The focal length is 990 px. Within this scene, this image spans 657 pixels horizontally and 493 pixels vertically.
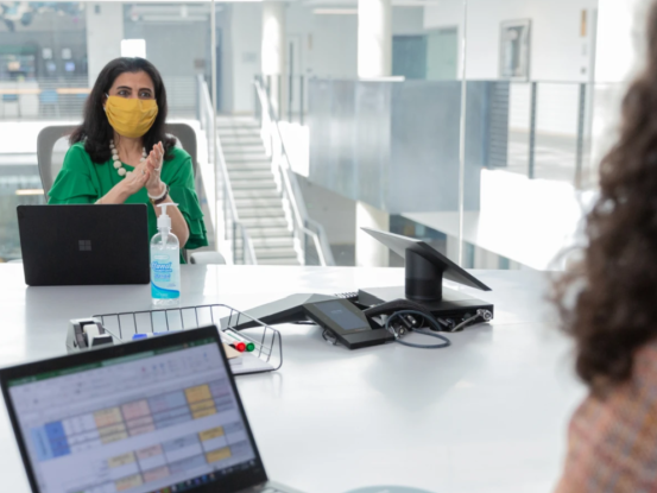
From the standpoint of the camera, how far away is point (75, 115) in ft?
19.5

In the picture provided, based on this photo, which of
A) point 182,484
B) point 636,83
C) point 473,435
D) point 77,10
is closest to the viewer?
point 636,83

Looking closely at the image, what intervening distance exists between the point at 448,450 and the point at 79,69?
4839 millimetres

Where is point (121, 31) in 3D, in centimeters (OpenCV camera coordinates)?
(-121, -126, 583)

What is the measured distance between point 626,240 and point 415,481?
700 millimetres

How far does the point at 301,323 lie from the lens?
7.41 feet

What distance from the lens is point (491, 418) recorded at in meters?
1.67

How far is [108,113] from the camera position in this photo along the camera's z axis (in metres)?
3.36

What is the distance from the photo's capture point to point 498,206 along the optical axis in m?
6.62

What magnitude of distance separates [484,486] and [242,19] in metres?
4.99

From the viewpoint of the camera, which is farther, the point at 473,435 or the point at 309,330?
the point at 309,330

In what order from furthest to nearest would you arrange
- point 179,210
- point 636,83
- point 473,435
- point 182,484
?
point 179,210 → point 473,435 → point 182,484 → point 636,83

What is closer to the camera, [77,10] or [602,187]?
[602,187]

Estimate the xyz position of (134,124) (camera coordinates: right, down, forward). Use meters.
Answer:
(-0.66, -0.41, 3.36)

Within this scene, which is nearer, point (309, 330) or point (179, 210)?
point (309, 330)

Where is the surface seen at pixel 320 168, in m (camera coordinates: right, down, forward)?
(-0.06, -0.52, 6.68)

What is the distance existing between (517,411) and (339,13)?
4919 mm

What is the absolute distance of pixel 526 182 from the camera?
21.4 ft

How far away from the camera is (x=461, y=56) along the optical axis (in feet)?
20.6

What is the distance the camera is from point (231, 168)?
6.33 metres

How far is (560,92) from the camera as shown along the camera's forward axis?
650cm

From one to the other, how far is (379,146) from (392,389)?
4.93 meters

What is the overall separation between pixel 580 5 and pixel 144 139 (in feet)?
12.2
